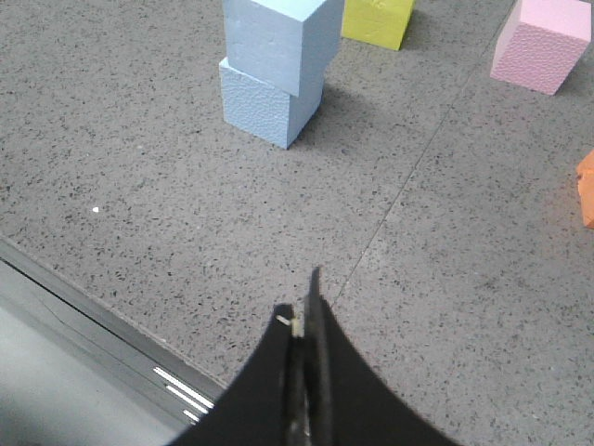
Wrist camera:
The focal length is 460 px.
From where the camera sits, does the spot at pixel x=434, y=212 lie nearer than the spot at pixel x=155, y=344?
Answer: Nope.
How much distance lies between the spot at pixel x=432, y=268 and the spot at pixel x=187, y=22, point to point, in cm? Tell me briefly.
Answer: Approximately 32.9 cm.
Which is nearer in depth, the spot at pixel x=393, y=404 or the spot at pixel x=151, y=55? Answer in a sentence.
Answer: The spot at pixel x=393, y=404 is closer to the camera.
For this image, determine the depth of the spot at pixel x=432, y=268. Measure in cm. Tell me briefly.
Answer: Roughly 31.7 cm from the viewpoint.
Estimate the distance between the camera and the spot at pixel x=195, y=133. Measure in cm. Tell me briefly.
Answer: Estimated at 37.2 cm.
How far from the camera would you say the spot at pixel x=187, y=22 is, in cm? Tell me briefly.
Answer: Looks like 45.1 cm.
From the spot at pixel x=393, y=404, how far is the spot at pixel x=434, y=212, in cm? Tell me briefly.
Answer: 28.8 cm or so.
